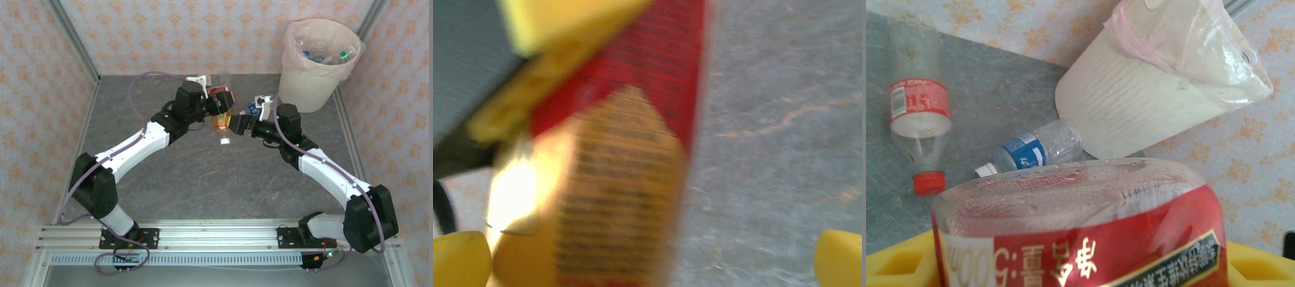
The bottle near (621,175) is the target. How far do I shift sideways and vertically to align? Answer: Approximately 8 mm to the left and 19 mm up.
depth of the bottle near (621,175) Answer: It's about 92 mm away.
